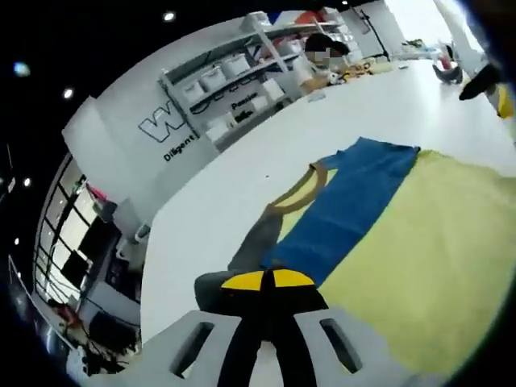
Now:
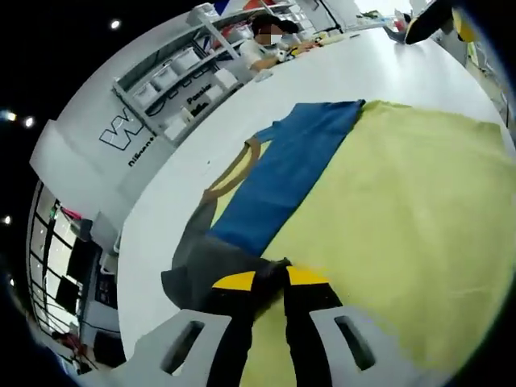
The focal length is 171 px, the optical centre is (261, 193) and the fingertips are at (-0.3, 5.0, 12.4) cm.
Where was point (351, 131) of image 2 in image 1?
[408, 175]
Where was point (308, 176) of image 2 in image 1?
[374, 210]
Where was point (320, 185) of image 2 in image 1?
[383, 219]
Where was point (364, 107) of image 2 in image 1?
[418, 154]
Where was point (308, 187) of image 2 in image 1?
[374, 219]
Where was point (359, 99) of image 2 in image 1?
[415, 146]
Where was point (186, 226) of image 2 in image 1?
[246, 237]
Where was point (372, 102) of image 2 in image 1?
[426, 151]
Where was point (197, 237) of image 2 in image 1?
[261, 249]
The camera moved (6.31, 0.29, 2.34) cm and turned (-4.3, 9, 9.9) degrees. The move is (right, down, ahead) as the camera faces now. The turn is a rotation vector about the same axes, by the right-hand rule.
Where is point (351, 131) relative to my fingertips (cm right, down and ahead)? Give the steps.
Match in image 1: (408, 175)
Lens distortion: too large to triangulate
Depth by eye ≈ 18.4 cm
Right of the camera ≈ 11.4 cm
Down from the camera ≈ -7.7 cm
Offset = (right, down, depth) − fingertips = (11.4, -7.7, 18.4) − (-0.3, 5.0, 12.4) = (11.7, -12.7, 6.0) cm
Between the fingers? no
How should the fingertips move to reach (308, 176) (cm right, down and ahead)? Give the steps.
Match in image 1: (374, 210)
Lens distortion: too large to triangulate
Depth by eye ≈ 18.1 cm
Right of the camera = (x − centre x) × depth ÷ focal length = (308 − 261) × 18.1 ÷ 171 = 5.0 cm
Down from the camera = (y − centre y) × depth ÷ focal length = (176 − 193) × 18.1 ÷ 171 = -1.8 cm
Offset = (right, down, depth) − fingertips = (5.0, -1.8, 18.1) − (-0.3, 5.0, 12.4) = (5.3, -6.8, 5.7) cm
Between the fingers? no
